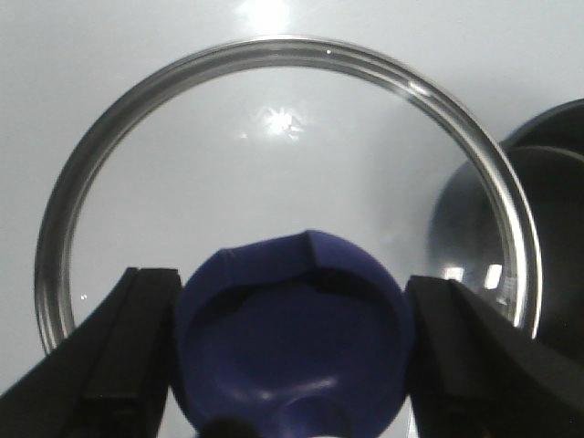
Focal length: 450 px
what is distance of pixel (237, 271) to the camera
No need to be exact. 9 cm or so.
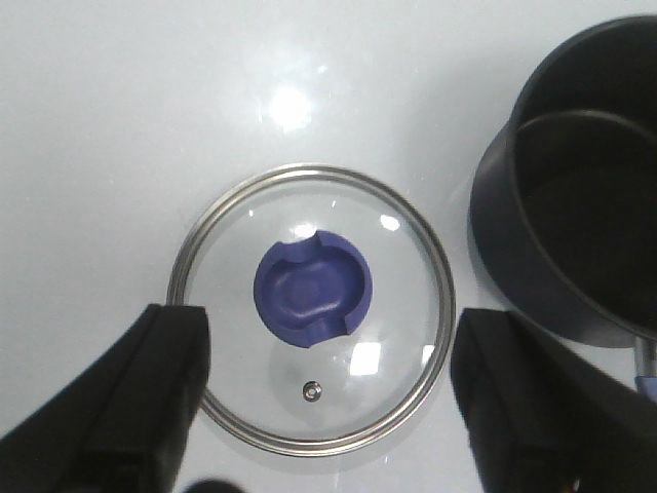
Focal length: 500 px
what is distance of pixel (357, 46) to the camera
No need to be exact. 36 cm or so.
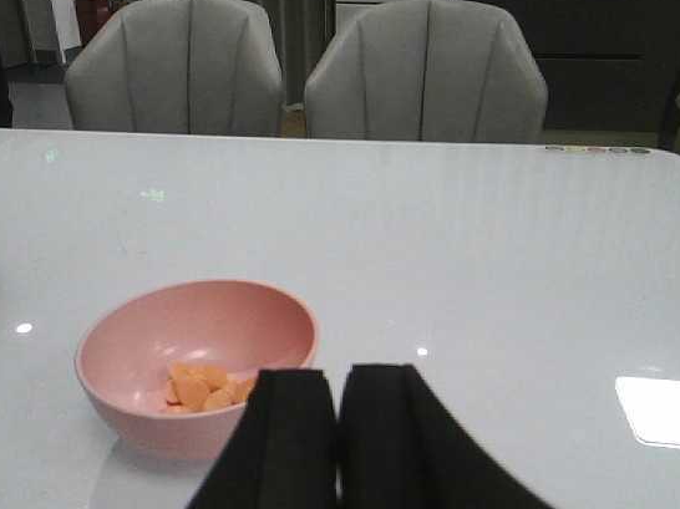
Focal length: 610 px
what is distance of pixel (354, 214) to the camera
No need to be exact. 66 cm or so.
